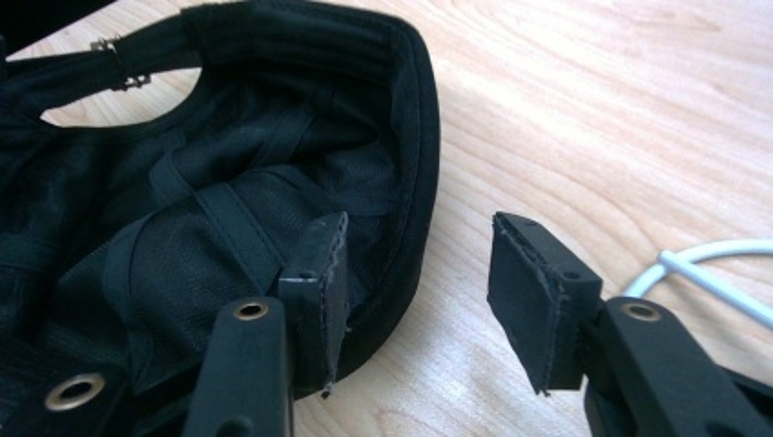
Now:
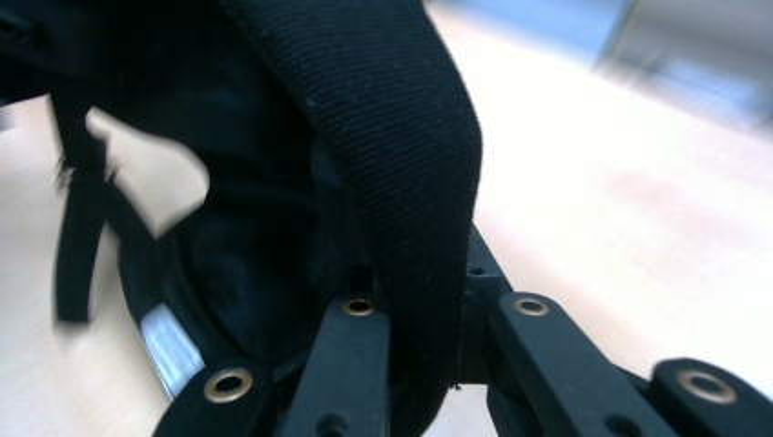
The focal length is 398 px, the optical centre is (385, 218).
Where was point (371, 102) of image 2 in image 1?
moved
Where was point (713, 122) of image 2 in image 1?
out of view
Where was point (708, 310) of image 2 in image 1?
[767, 156]
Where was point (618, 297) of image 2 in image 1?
[643, 159]
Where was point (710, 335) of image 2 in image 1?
[767, 186]
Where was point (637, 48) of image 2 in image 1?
out of view
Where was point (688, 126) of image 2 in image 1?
out of view
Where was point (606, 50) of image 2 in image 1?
out of view
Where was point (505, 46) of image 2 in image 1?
out of view
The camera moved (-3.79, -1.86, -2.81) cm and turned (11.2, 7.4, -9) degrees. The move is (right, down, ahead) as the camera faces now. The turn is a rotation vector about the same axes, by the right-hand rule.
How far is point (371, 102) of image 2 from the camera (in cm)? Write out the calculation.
In image 1: it moved, so can't triangulate
Estimated depth ~ 5.8 cm
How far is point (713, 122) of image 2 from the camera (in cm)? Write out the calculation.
In image 1: out of view, so can't triangulate
Estimated depth ~ 38.4 cm
